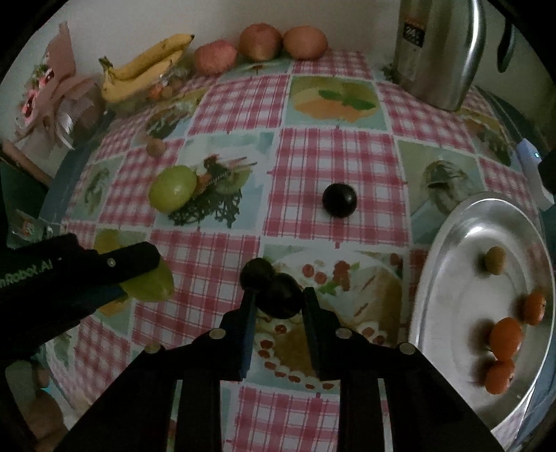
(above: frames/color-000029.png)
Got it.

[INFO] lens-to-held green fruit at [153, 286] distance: 11.5 centimetres
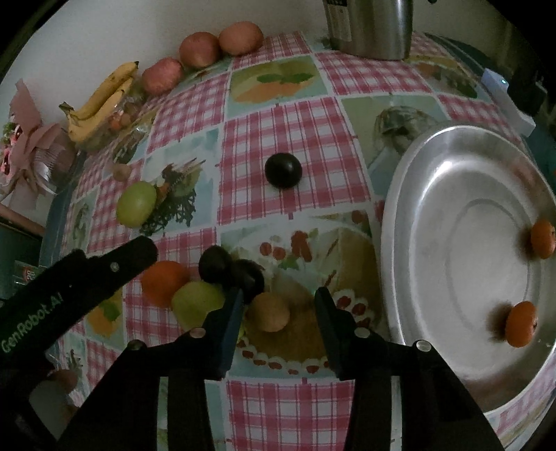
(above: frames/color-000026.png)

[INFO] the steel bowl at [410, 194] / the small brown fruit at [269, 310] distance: 11.8 centimetres
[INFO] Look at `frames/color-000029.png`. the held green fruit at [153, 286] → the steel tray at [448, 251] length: 22.0 centimetres
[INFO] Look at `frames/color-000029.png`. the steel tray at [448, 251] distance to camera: 13.4 centimetres
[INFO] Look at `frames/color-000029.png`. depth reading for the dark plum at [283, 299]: 11.4 centimetres
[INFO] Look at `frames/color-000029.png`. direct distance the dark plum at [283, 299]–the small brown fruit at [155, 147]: 23.9 centimetres
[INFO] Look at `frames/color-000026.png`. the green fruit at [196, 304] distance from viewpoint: 12.2 centimetres
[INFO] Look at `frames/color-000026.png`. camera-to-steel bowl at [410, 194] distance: 12.0 centimetres
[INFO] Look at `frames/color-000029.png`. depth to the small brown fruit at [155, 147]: 21.8 centimetres
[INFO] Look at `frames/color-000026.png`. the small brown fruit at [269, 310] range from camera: 12.3 centimetres
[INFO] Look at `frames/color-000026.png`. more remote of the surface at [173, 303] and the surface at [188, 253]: the surface at [188, 253]
